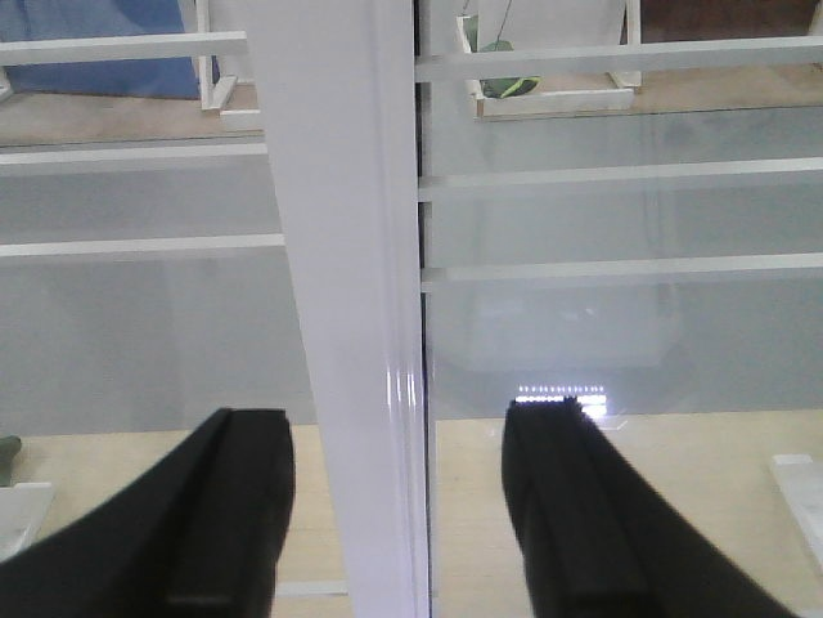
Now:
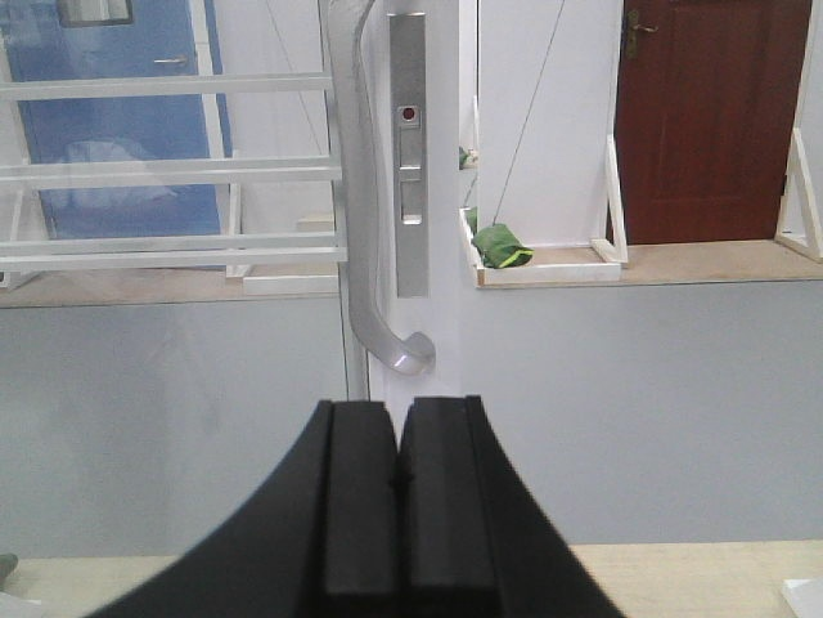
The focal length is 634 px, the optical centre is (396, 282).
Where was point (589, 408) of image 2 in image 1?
[590, 265]
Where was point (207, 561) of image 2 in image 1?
on the gripper
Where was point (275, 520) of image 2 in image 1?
on the gripper
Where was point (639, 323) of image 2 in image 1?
[648, 163]
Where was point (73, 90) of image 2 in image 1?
out of view
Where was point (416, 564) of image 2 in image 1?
on the gripper
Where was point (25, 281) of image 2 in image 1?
out of view
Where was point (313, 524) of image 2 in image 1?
on the gripper
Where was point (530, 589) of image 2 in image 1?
on the gripper
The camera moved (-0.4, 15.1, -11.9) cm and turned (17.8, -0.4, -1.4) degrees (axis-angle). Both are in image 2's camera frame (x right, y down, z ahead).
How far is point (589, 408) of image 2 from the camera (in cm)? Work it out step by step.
In image 1: (590, 265)
Lens distortion: small
With the camera's turn undone = (590, 265) rotated by (-17.8, 0.4, 1.4) degrees = (601, 472)
Disparity in y = 472 - 408 = 64 px
Pixels from centre = 472 - 282 = 190 px
Depth = (focal length * move down - pixels from centre * move ahead) / disparity = (634 * 15.1 - 190 * (-11.9)) / 64 = (9573.4 - (-2261)) / 64 = 11834.4 / 64 = 184.9 cm
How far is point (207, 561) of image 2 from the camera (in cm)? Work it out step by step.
In image 1: it moves with the camera, so can't triangulate
Depth ~ 7.2 cm
